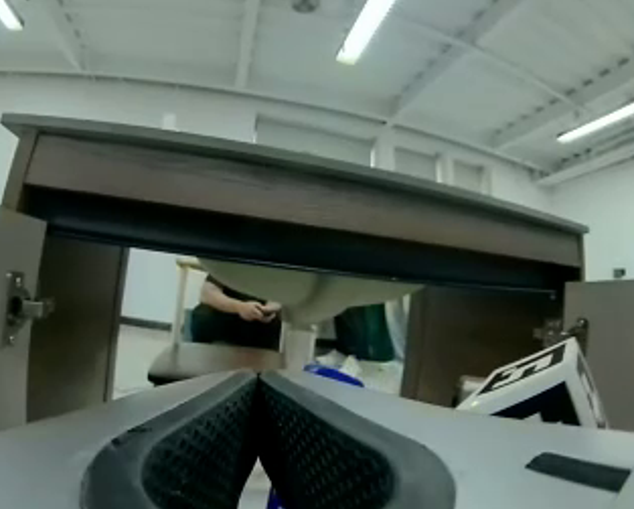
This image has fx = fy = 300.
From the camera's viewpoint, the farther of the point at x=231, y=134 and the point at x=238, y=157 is the point at x=231, y=134.
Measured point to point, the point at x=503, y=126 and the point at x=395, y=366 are 10.9 ft apart.
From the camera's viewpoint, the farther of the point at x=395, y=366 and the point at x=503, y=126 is the point at x=503, y=126.
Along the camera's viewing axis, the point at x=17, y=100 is 7.0 ft out.
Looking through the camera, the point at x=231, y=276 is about 1.3 ft away.
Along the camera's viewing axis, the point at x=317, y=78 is 9.8 ft out.
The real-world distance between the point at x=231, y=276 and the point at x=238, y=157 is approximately 0.7 ft.
